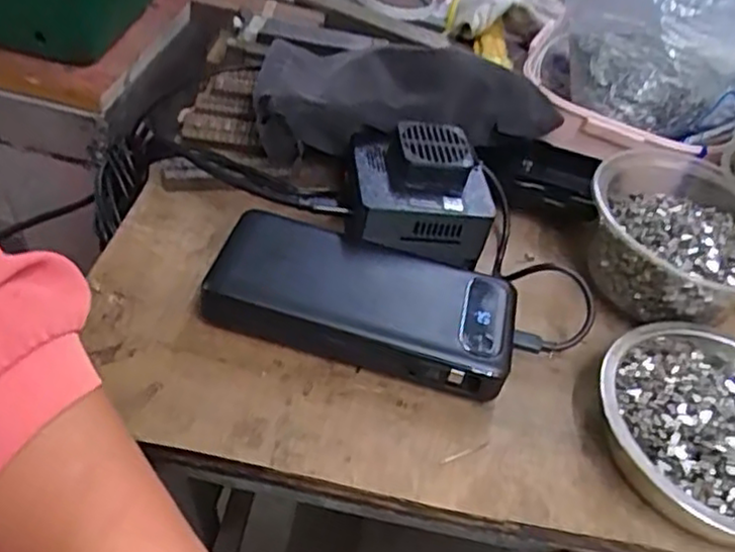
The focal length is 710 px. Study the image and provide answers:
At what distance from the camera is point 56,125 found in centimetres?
57.4

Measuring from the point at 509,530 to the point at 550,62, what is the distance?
375 millimetres

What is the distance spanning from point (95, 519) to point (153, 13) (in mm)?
551

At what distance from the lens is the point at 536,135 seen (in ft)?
1.588

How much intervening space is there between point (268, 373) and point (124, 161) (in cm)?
20.6

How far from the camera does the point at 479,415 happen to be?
35.2 cm

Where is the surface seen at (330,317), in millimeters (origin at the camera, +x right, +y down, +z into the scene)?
(-18, 21, 347)

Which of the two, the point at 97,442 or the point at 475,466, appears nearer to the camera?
the point at 97,442

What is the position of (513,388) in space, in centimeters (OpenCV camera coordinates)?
(7.6, 5.9, 37.0)

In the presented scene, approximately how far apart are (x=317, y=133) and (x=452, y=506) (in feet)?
0.772

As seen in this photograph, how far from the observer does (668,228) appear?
390 millimetres

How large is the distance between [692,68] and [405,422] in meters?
0.342

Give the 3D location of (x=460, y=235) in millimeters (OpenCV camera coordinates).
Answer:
(52, -23, 404)

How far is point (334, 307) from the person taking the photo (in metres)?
0.354

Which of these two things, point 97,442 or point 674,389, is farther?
point 674,389

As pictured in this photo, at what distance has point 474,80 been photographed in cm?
45.8

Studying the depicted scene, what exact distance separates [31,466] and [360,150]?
0.254 meters

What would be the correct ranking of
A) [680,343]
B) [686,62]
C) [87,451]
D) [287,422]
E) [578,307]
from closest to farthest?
1. [87,451]
2. [287,422]
3. [680,343]
4. [578,307]
5. [686,62]

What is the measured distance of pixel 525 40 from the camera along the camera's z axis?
66.2cm

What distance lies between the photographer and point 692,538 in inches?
12.58

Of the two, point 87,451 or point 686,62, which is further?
point 686,62

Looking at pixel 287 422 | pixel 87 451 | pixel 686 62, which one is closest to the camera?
pixel 87 451

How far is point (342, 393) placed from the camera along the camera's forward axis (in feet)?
1.134
